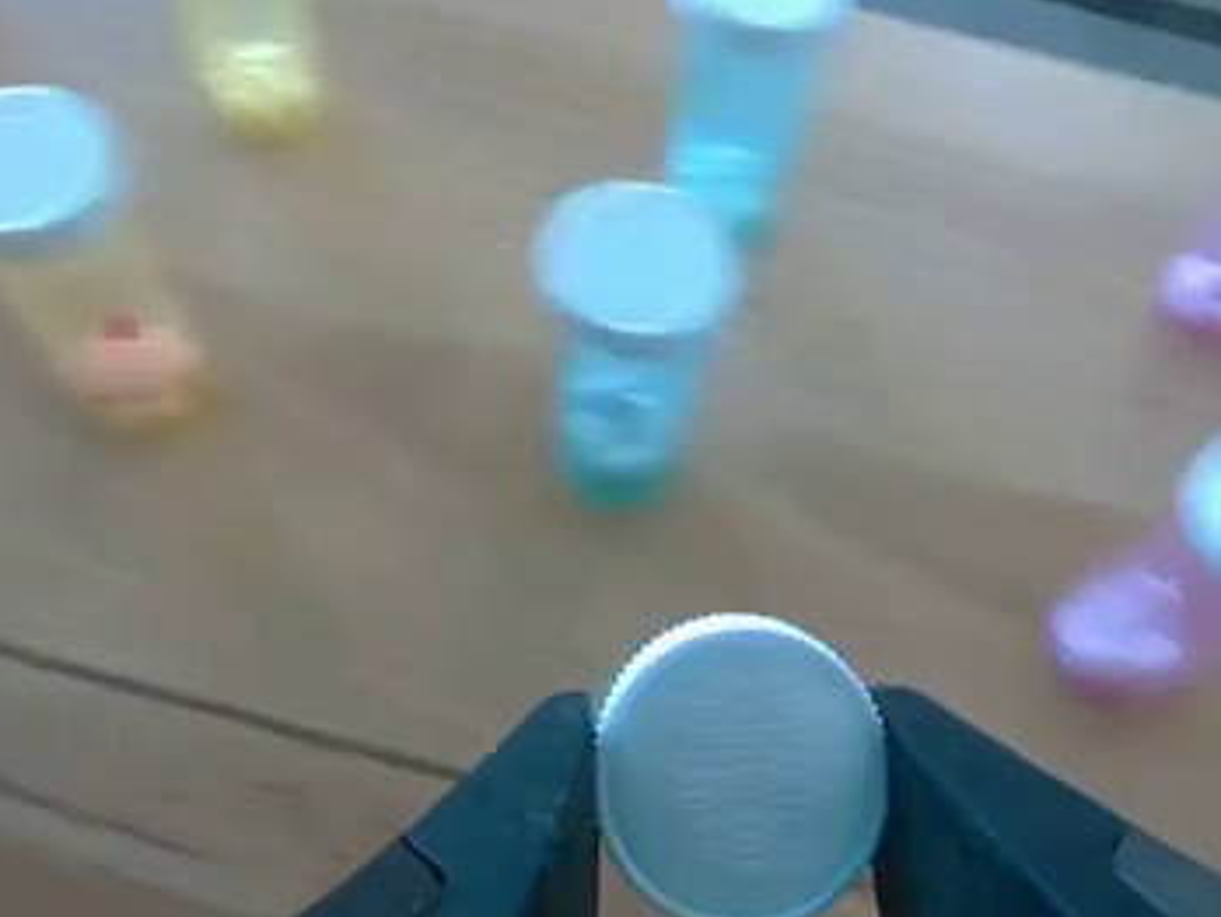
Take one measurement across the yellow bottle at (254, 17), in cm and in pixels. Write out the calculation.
Actual size ≈ 2.5 cm
Edge pixels: (184, 33), (311, 5)
Apparent size = √((311 - 184)² + (33 - 5)²) = 130 px
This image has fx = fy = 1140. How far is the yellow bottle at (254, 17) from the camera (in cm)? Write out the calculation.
Distance from the camera = focal length × actual size / apparent size = 1140 × 2.5 / 130 = 21.9 cm
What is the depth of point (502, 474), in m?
0.215
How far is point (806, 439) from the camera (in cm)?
22.2
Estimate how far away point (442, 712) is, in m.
0.196
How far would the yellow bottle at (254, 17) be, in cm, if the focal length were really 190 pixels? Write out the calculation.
Distance from the camera = focal length × actual size / apparent size = 190 × 2.5 / 130 = 3.7 cm
